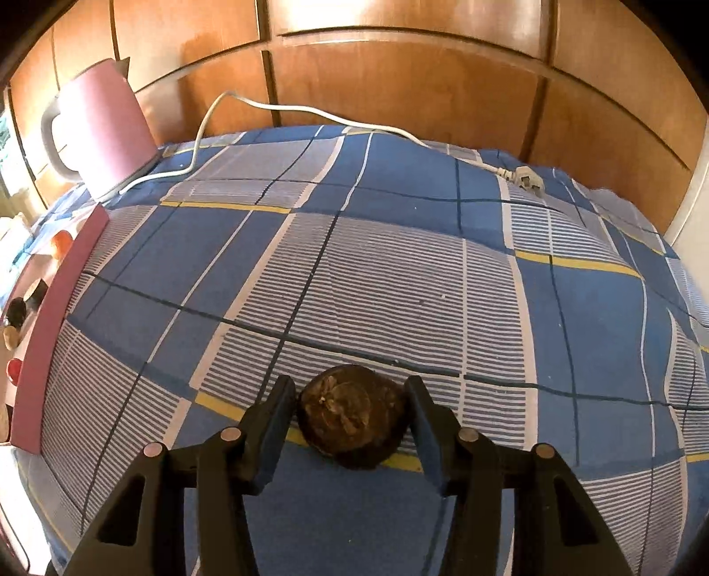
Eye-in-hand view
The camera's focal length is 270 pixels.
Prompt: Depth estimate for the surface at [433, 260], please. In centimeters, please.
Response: 17.3 cm

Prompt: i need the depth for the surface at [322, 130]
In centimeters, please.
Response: 29.8 cm

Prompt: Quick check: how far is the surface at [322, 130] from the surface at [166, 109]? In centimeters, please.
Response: 36.5 cm

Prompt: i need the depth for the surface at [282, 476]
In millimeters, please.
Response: 98 mm

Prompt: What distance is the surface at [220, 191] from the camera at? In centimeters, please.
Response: 23.6 cm

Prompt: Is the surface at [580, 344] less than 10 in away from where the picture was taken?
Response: yep

